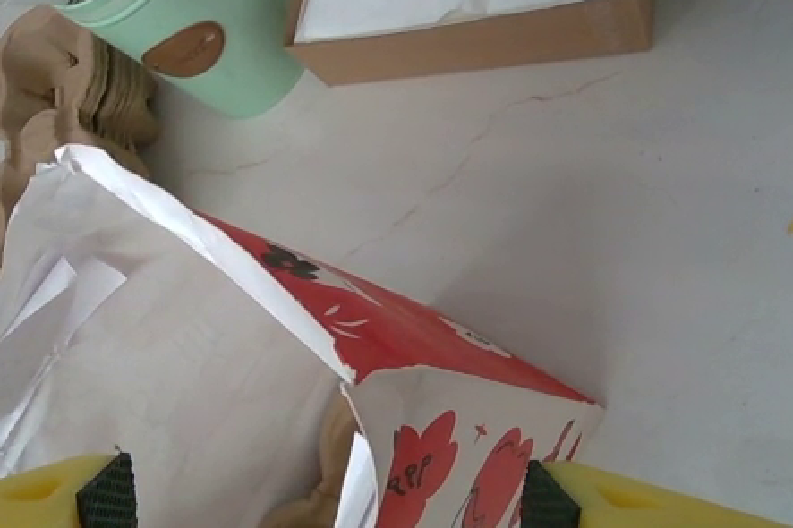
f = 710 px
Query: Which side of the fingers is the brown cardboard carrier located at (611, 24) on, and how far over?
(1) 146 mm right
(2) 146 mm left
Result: (1) 146 mm right
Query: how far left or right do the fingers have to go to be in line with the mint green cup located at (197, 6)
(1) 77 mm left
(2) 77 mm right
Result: (1) 77 mm left
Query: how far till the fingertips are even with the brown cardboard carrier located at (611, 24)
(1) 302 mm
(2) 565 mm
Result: (1) 302 mm
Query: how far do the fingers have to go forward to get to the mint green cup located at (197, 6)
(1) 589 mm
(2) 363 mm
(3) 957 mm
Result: (2) 363 mm
